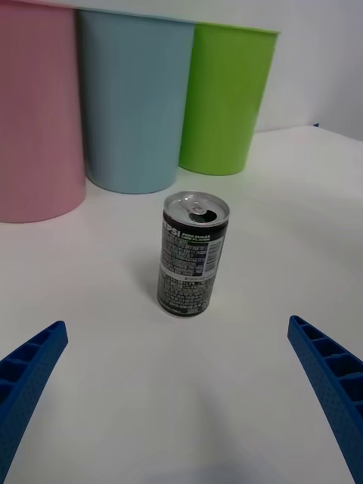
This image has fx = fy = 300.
> How far is the light blue bin @ [133, 105] from me, looking through this camera? Reply in plain English.
37.7 cm, roughly.
> How wide is the can @ [190, 253] from the gripper's point of view? Reply in plain English.
It measures about 4.9 cm.
> What's the biggest dimension of the can @ [190, 253]? Reply in plain English.
Somewhere around 11.1 cm.
